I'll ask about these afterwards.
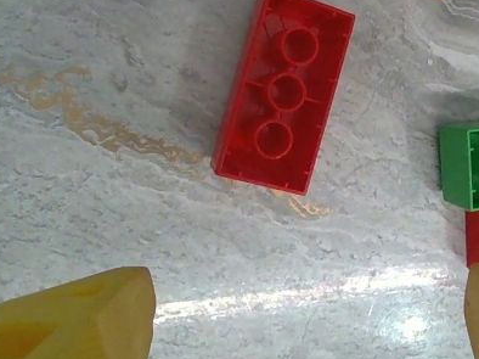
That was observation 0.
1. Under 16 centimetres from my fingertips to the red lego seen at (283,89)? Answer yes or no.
Yes.
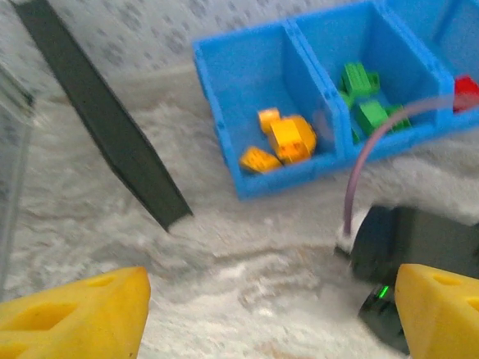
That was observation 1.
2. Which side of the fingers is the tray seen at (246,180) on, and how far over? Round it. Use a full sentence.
To line the gripper up with the tray seen at (246,180), it needs to move 3 centimetres to the left.
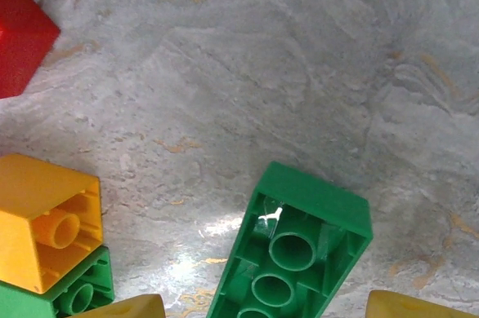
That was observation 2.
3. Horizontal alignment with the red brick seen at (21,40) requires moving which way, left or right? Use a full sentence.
To center on the red brick seen at (21,40), the arm must translate left.
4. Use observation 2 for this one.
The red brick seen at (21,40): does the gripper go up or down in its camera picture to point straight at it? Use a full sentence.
Seen from the hand camera, aiming at the red brick seen at (21,40) calls for a shift up.
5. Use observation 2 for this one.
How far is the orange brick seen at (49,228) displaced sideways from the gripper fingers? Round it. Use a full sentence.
Laterally, the orange brick seen at (49,228) lies away from the gripper tips by 7 centimetres to the left.
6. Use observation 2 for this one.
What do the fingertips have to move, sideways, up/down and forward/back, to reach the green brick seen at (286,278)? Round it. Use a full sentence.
Along the gripper's own axes, the green brick seen at (286,278) is offset from the fingertips by 1 centimetre to the right, 1 centimetre up and 0 centimetres forward.
